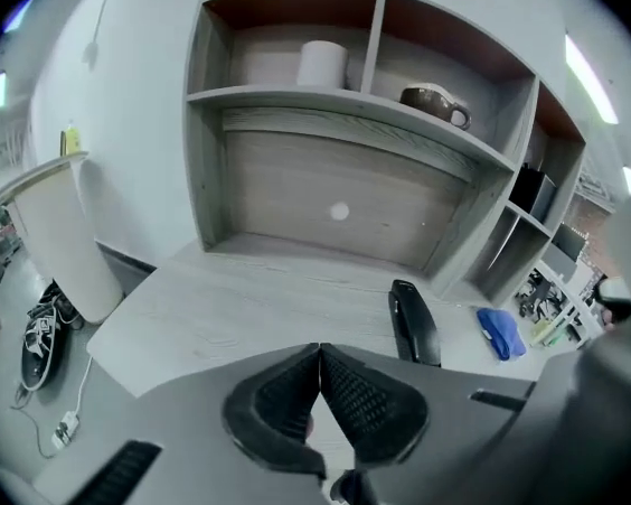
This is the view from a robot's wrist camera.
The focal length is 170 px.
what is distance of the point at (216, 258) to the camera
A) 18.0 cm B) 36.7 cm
B) 36.7 cm
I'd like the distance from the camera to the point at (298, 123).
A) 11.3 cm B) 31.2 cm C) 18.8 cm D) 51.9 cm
B) 31.2 cm
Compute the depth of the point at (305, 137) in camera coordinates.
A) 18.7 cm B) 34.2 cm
B) 34.2 cm
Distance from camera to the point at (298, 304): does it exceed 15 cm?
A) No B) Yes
B) Yes
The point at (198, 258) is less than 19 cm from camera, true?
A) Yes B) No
B) No
